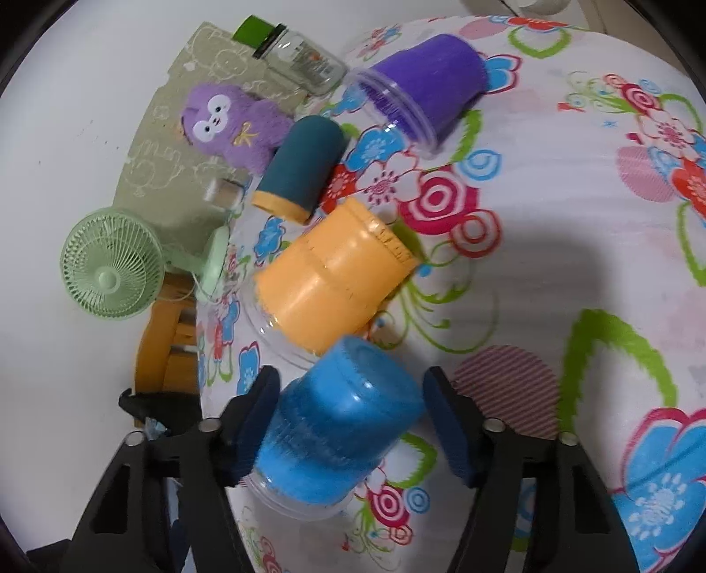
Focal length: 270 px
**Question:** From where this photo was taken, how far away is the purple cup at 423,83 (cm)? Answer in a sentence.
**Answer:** The purple cup at 423,83 lies at roughly 11.2 cm from the camera.

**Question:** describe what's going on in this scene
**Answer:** a gripper is reaching over a table covered with a floral cloth, where several colourful cups are lying around. a fuzzy plush toy, a jar and a fan sit toward the back by a pale wall. part of a wooden chair shows beyond the table.

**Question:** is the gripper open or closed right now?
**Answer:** it's open, with its two fingers spread apart.

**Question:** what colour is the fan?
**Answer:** light green

